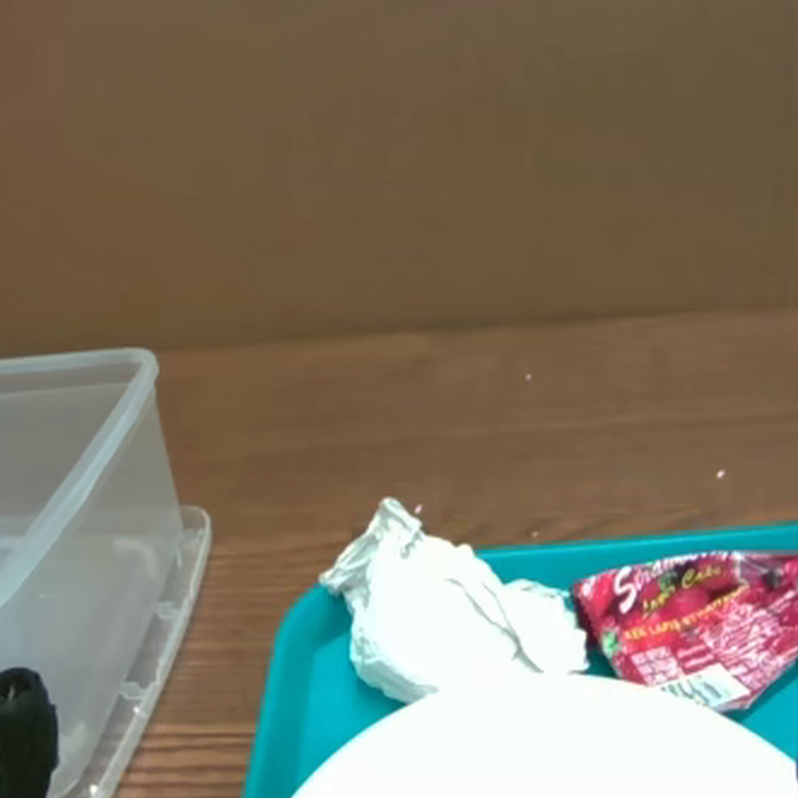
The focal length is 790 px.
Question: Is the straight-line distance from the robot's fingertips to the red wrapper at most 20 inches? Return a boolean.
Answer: true

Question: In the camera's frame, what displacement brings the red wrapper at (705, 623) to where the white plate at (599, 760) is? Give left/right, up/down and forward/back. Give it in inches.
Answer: 2 left, 1 down, 2 back

